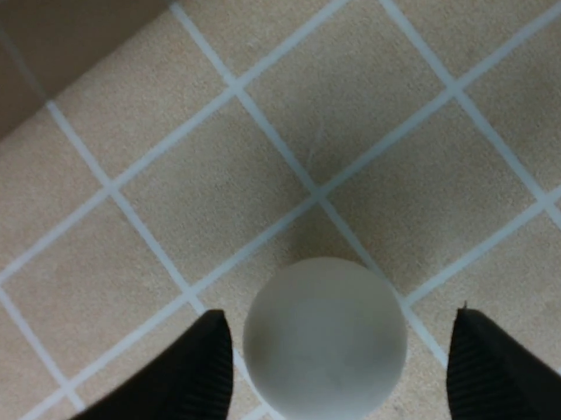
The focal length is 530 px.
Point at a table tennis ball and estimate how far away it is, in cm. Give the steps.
Position in the image: (324, 331)
Edge pixels: (243, 338), (407, 338)
Size in the image = 407 − 243 = 164 px
Real size ≈ 3.7 cm
Depth = focal length × real size ÷ size in the image = 530 × 3.7 ÷ 164 = 12.0 cm
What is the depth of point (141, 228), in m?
0.154
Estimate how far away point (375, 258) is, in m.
0.147
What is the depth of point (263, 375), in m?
0.117
